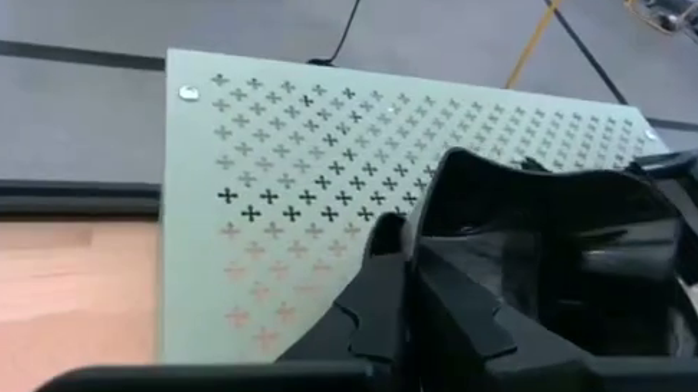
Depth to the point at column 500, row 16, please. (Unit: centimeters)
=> around 266 centimeters
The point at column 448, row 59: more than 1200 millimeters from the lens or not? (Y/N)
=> Y
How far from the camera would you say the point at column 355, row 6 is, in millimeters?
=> around 2191 millimeters
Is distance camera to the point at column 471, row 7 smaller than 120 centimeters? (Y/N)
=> N
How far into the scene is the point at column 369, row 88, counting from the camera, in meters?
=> around 0.24 meters
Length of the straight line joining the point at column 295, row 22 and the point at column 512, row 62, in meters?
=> around 1.16 meters
